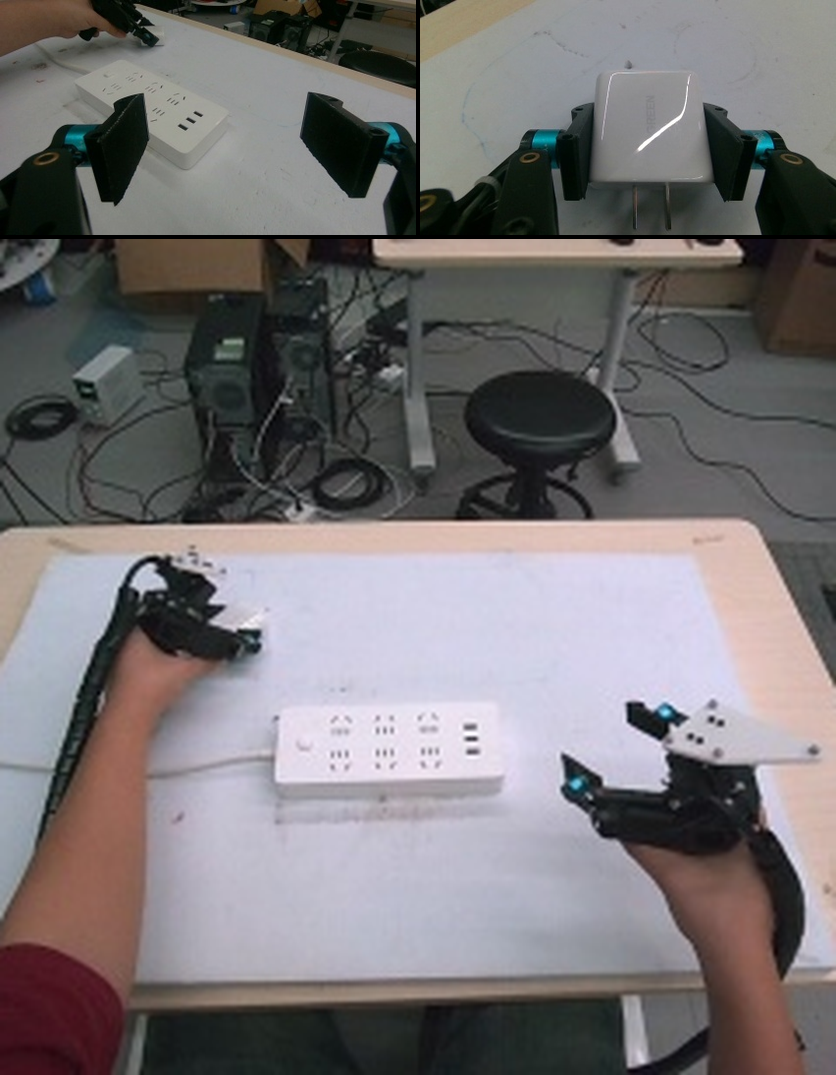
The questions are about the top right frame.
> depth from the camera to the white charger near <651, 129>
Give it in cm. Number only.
7.7
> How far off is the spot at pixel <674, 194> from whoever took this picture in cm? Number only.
10.0
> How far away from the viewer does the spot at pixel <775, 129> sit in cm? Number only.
11.2
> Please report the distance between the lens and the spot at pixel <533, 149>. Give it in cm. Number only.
6.7
